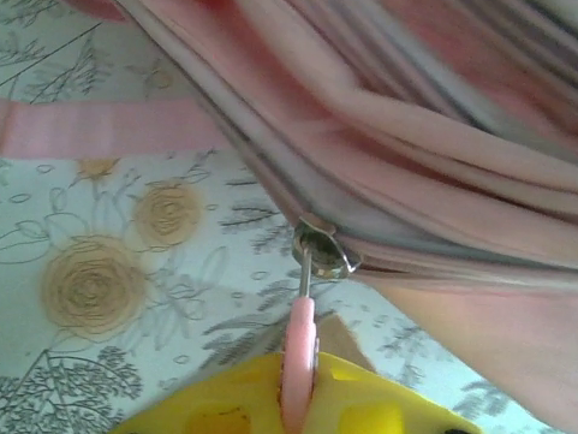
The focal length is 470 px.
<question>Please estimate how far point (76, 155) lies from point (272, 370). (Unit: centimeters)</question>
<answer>15.5 centimeters</answer>
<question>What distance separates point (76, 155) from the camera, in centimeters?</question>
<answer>19.9 centimeters</answer>
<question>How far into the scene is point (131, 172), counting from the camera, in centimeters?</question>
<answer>20.4 centimeters</answer>
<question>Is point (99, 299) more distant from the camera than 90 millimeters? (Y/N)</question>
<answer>Y</answer>
